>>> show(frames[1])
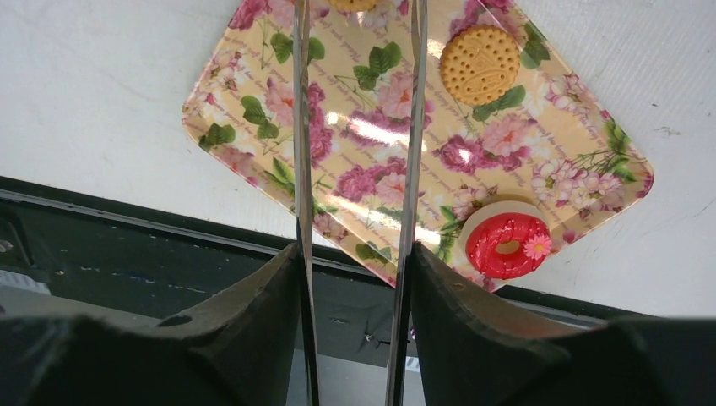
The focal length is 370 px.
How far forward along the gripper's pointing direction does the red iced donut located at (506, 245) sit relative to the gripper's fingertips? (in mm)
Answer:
About 78 mm.
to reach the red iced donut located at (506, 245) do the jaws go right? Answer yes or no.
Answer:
yes
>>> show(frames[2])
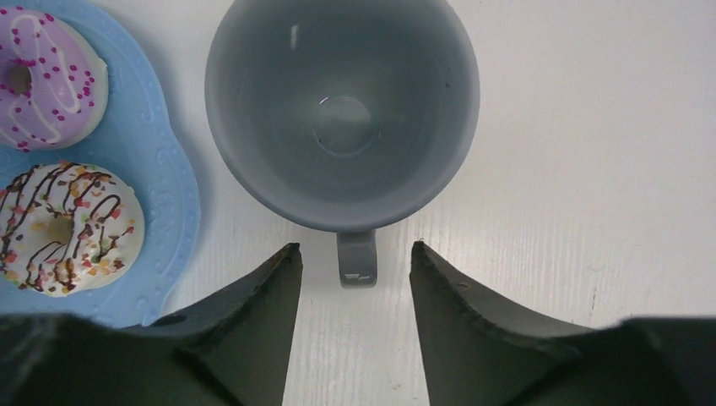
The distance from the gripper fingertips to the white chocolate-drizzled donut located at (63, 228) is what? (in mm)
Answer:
About 154 mm.
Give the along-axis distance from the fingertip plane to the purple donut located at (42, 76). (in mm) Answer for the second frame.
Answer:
About 77 mm.
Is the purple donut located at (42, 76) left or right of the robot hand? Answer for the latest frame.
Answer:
Left, no doubt.
